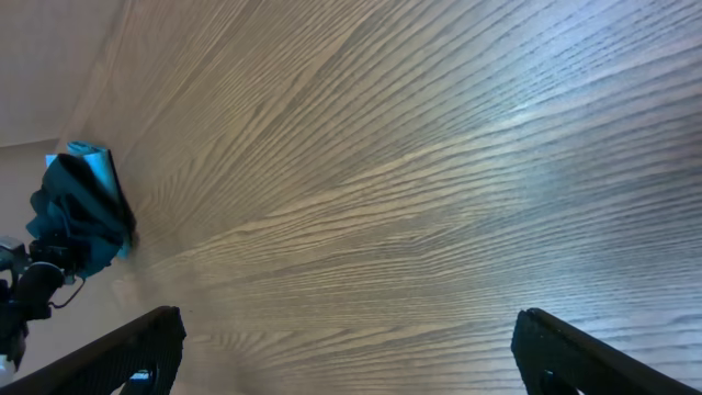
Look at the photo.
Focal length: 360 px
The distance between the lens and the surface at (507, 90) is 25 cm.
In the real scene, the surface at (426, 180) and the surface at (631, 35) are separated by 16 cm, point to point.
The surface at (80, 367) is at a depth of 6 cm.
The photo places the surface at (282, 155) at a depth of 41 cm.
